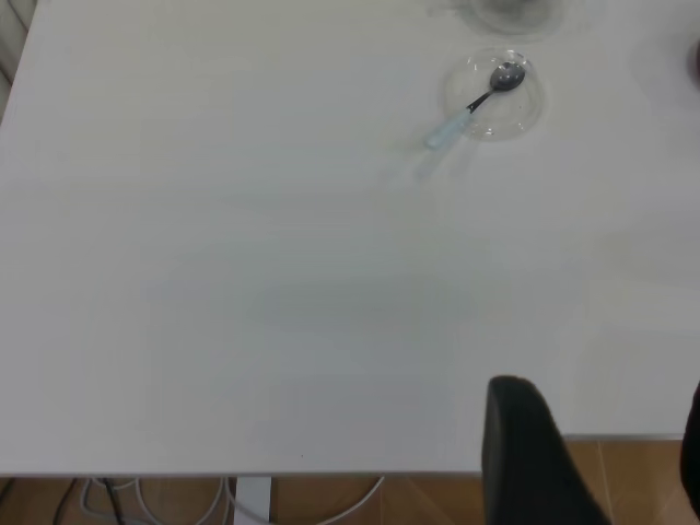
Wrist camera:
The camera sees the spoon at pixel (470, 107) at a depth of 22.4 inches.
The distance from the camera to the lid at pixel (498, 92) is 22.8 inches.
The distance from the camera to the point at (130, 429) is 18.3 inches.
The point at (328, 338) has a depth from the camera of 19.3 inches.
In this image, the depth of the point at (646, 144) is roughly 21.9 inches.
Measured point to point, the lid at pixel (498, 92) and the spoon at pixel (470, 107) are 1.2 inches apart.
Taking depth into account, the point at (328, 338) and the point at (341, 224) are 3.8 inches apart.
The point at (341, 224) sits 20.8 inches from the camera.
